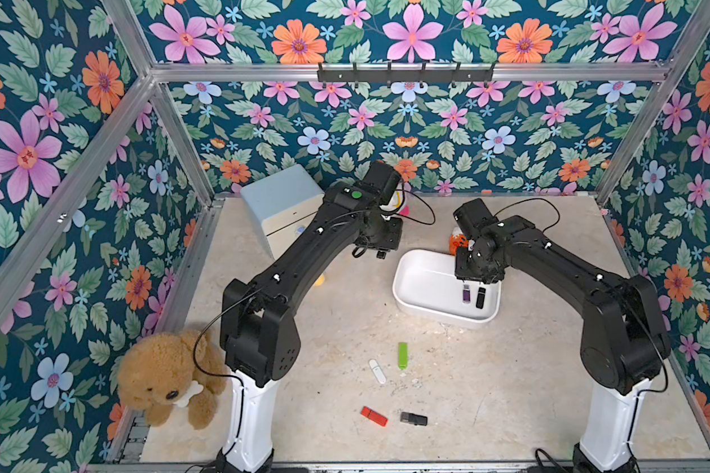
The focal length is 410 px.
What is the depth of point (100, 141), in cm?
78.7
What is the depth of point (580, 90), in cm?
100.9
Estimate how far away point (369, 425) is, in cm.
83.3
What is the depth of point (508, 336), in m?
0.953
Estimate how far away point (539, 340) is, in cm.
94.8
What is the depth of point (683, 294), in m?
0.949
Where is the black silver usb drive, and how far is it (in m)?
(409, 418), 0.832 m
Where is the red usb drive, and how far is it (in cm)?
(378, 418), 83.6 cm
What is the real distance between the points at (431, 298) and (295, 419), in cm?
40.1
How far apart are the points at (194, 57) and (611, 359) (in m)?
1.002
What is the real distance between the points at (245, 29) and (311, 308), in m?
0.642
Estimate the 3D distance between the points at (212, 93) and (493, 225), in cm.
75.4
